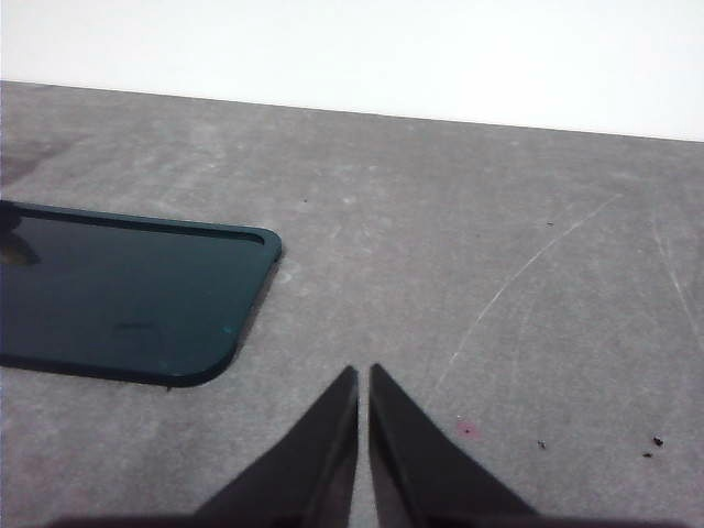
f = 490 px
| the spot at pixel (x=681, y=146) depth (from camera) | 656 millimeters. |
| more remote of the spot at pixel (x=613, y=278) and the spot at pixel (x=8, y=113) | The spot at pixel (x=8, y=113). |
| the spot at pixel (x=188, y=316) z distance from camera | 312 millimeters. |
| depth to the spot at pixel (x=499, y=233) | 431 millimeters. |
